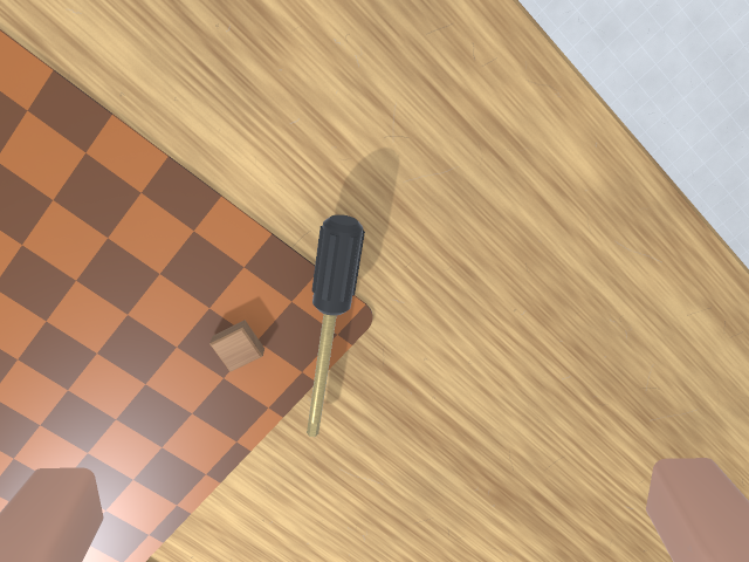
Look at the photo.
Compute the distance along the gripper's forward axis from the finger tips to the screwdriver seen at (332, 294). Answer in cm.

23.6 centimeters

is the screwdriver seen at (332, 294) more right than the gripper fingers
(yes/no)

no

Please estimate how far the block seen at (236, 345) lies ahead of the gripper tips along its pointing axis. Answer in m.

0.247 meters

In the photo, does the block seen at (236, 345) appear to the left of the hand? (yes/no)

yes

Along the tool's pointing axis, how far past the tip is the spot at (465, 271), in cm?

25.9 centimeters

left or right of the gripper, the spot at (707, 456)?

right

